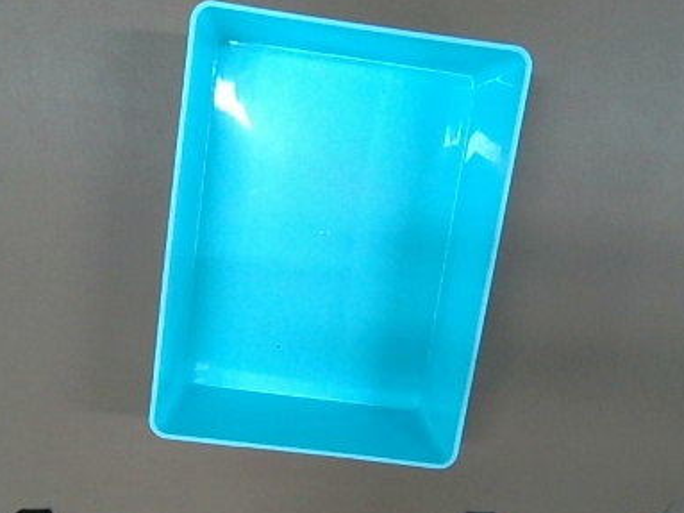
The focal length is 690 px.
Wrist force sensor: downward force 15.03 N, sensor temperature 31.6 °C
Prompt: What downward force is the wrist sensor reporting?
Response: The wrist sensor reports a downward force of 15.03 N.

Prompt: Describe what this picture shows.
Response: An empty, bright blue rectangular bin with rounded corners sits on a plain grey-brown surface, seen from above.

Prompt: Estimate how far from the lens the blue container at (322,265) is. Measure in metres.
Response: 0.613

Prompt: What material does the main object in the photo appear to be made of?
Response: Shiny plastic

